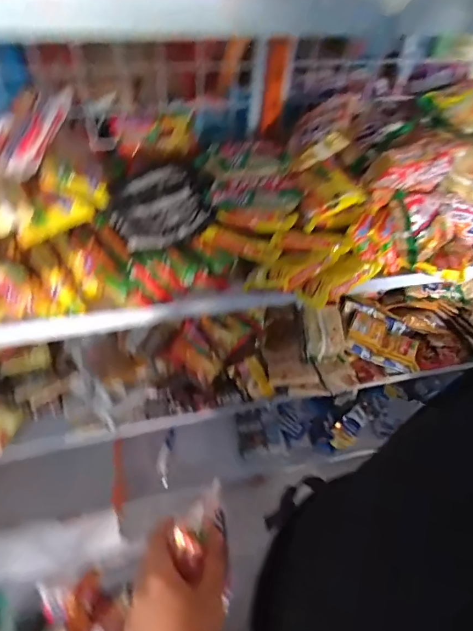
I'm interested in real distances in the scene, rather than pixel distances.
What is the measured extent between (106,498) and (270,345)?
664 mm

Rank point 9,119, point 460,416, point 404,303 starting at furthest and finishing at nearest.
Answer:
1. point 404,303
2. point 9,119
3. point 460,416

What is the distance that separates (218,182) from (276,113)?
0.188 metres

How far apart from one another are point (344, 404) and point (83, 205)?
1039 millimetres

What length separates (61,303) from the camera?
57.2cm

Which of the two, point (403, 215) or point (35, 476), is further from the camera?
point (35, 476)

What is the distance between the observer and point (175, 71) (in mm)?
639

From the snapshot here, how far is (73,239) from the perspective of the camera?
582 mm

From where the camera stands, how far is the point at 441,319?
3.453ft

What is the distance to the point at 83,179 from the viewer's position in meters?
0.611

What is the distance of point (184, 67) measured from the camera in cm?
63.0

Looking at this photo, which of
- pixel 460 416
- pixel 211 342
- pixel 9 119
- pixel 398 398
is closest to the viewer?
pixel 460 416

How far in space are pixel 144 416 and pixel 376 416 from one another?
0.786 m

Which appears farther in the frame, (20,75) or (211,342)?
(211,342)

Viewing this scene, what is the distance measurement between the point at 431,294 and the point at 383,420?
1.529 ft

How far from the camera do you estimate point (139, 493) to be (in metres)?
1.238

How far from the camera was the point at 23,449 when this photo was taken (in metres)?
0.837

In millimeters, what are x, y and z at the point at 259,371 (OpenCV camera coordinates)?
(53, 128, 934)

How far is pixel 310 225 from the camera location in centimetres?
67.8

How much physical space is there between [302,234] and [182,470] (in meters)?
0.836

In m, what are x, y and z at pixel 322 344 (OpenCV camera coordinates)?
(0.203, 0.068, 0.956)

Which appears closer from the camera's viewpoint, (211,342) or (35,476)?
(211,342)

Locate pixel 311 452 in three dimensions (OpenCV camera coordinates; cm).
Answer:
(23.6, 43.0, 129.1)
